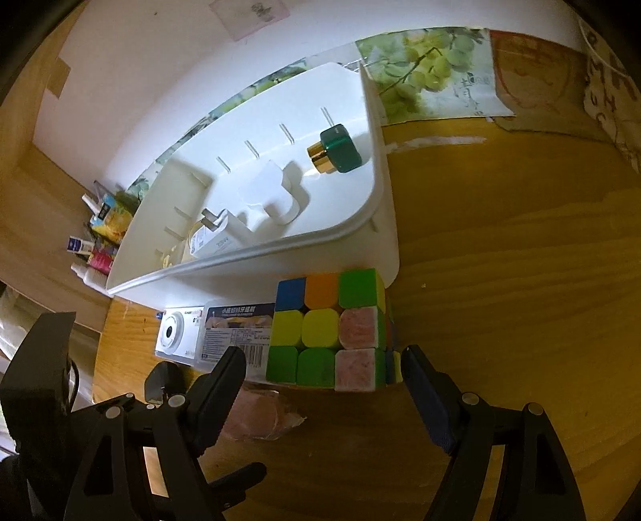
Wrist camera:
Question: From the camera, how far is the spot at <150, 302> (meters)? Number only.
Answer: 0.228

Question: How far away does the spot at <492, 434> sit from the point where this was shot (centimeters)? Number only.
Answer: 5.2

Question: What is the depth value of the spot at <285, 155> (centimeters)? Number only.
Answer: 29.1

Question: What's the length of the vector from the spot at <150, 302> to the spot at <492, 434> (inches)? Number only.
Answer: 12.0

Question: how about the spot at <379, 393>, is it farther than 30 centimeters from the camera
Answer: no

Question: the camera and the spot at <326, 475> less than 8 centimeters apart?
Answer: no

